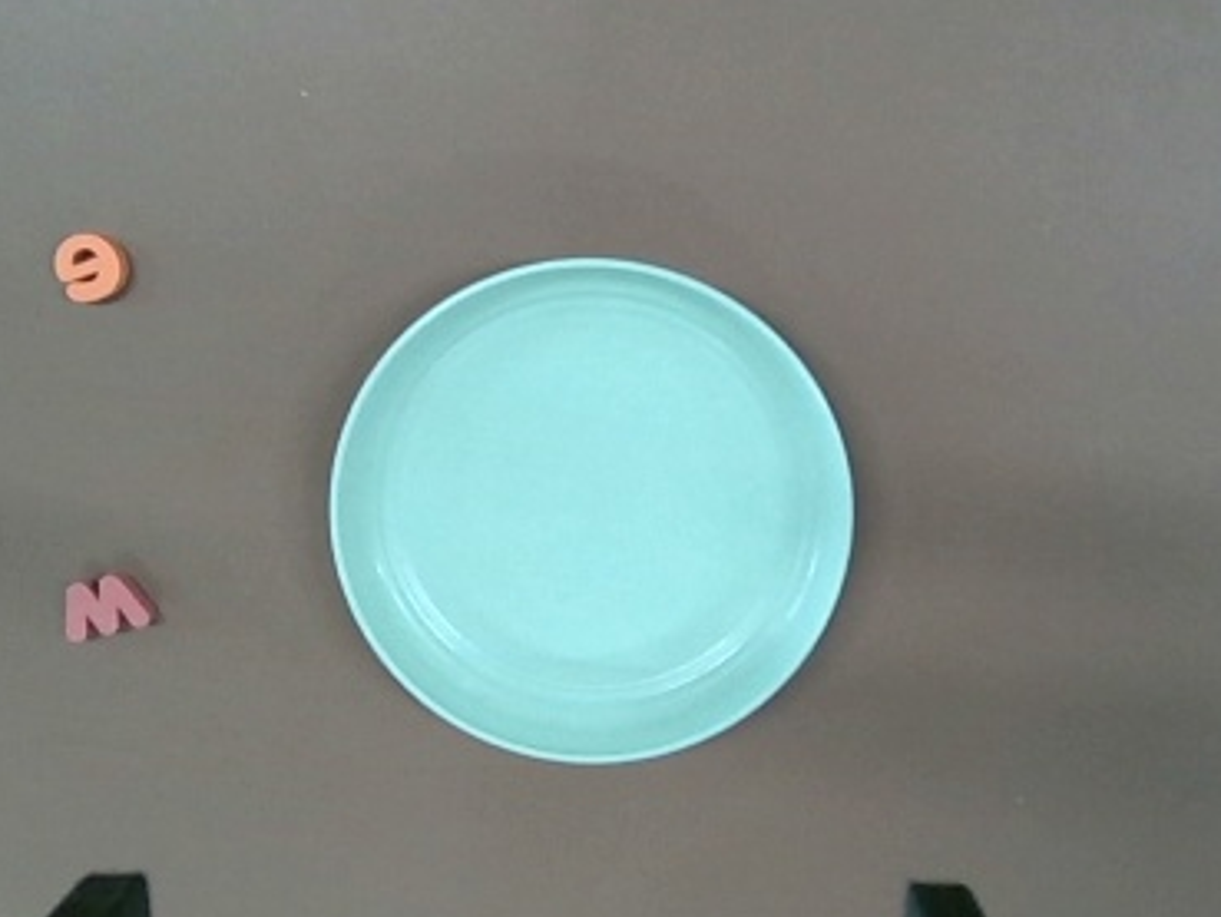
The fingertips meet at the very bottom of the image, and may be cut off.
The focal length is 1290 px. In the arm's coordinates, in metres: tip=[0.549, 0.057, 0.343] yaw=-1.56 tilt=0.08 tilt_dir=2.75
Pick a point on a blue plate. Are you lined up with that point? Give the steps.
Blue plate: pixel (590, 491)
Where the gripper would land: (616, 430)
Offset right in the picture ≈ -0.010 m
Offset up in the picture ≈ -0.025 m
Picture right, in the arm's axes = (cos(yaw), sin(yaw)) = (cos(-1.56), sin(-1.56)) = (0.011, -1.000)
Picture up, in the arm's axes = (-sin(yaw), cos(yaw)) = (1.000, 0.011)
Move = offset right × picture right + offset up × picture up = -0.010 × (0.011, -1.000) + (-0.025) × (1.000, 0.011) = (-0.025, 0.010) m
Goal = tip + move = (0.549, 0.057) + (-0.025, 0.010) = (0.524, 0.067) m
Distance to move = √((-0.025)² + 0.010²) = 0.027 m
Lined up (within 0.02 m)? 0.027 ≥ 0.02, so no
